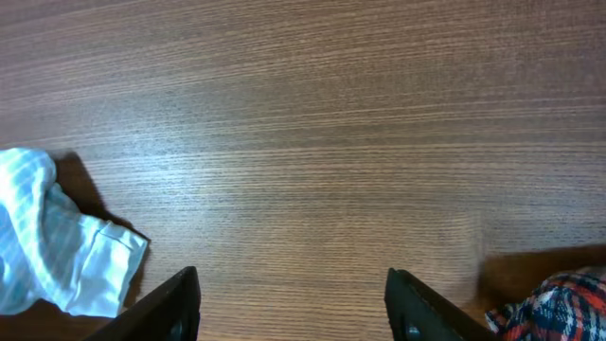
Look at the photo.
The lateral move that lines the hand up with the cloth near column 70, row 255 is 17.4 cm to the left.
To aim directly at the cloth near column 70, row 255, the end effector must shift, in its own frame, down.
